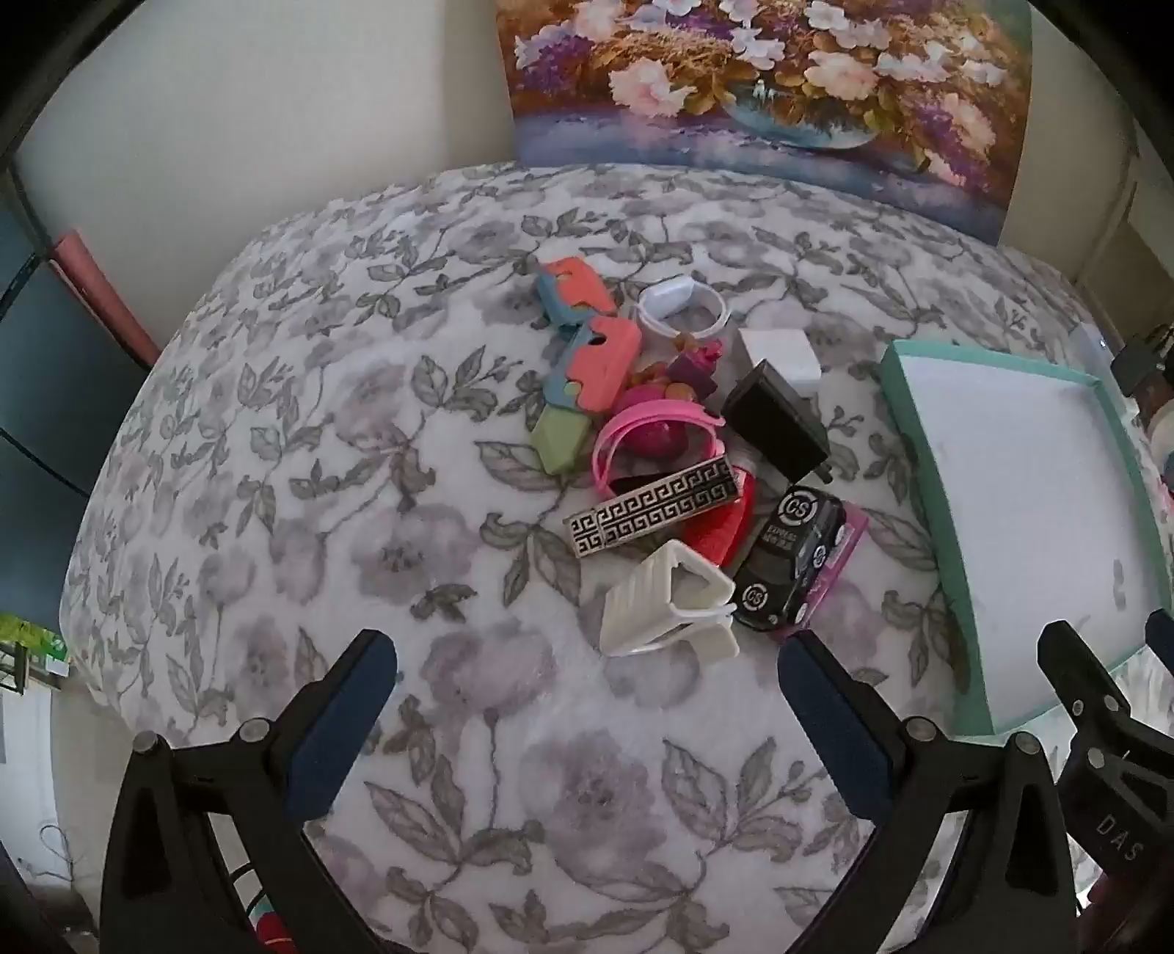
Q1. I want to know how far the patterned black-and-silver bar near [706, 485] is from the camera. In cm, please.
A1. Maybe 18.7 centimeters.

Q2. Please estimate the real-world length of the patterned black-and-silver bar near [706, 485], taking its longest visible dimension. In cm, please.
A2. around 7.8 centimeters

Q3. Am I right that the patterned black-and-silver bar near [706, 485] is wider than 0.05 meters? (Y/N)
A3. N

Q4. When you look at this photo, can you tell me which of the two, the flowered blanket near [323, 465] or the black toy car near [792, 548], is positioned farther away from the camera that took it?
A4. The farther one is the flowered blanket.

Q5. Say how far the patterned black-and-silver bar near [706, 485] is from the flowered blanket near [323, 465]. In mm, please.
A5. 236 millimeters

